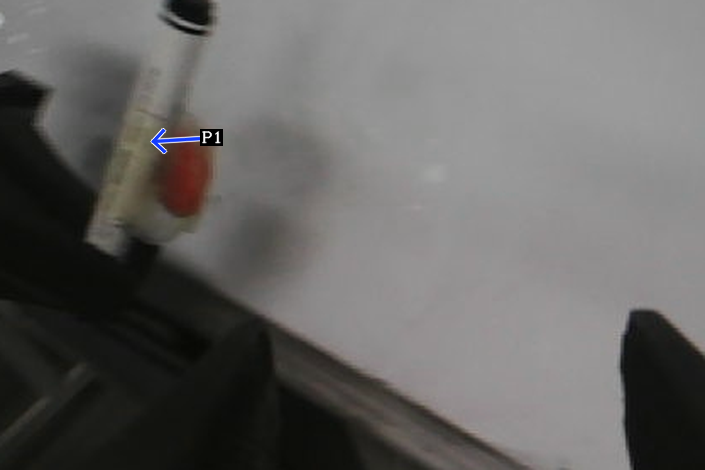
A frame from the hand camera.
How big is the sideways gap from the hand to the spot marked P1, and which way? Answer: left 0.092 m
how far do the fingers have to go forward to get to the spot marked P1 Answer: 0.154 m
